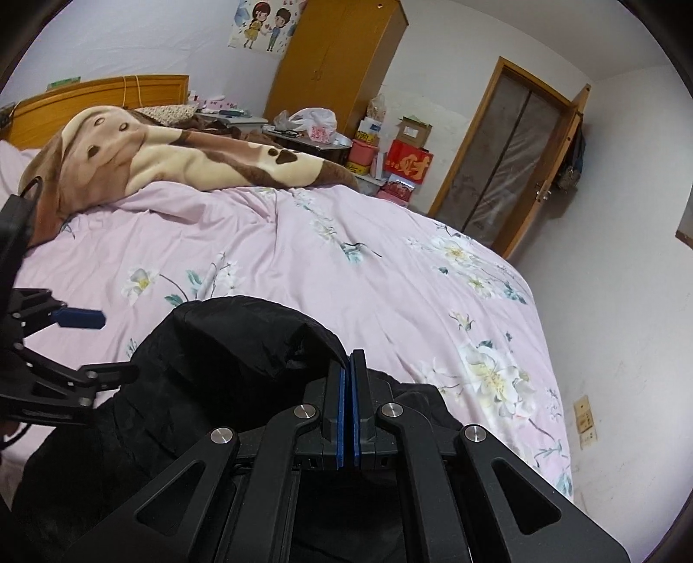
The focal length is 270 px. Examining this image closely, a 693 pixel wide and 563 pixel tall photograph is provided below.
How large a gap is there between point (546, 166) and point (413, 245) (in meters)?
1.854

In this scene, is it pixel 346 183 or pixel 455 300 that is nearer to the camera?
pixel 455 300

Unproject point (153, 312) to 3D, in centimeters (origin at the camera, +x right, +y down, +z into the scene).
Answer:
(-30.3, 3.4, 34.3)

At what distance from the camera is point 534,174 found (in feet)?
6.514

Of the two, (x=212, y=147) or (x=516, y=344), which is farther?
(x=212, y=147)

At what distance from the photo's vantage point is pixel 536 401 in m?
0.385

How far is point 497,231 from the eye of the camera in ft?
8.479

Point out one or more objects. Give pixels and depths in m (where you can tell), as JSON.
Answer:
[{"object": "door", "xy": [520, 160], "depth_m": 2.095}, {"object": "wardrobe", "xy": [338, 56]}, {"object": "wooden headboard", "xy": [100, 91]}, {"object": "wall", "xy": [628, 325]}]

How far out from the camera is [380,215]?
0.902 meters

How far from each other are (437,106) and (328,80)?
1.028 meters

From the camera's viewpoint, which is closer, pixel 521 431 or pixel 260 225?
pixel 521 431

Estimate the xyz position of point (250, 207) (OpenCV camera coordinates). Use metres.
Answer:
(-0.275, -0.243, 0.714)

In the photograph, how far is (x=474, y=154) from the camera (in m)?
2.240

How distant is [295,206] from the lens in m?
0.688

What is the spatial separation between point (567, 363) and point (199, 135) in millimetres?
1943

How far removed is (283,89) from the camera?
1802 mm

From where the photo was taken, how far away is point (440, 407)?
0.300 meters

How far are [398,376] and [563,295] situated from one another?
1.610 m
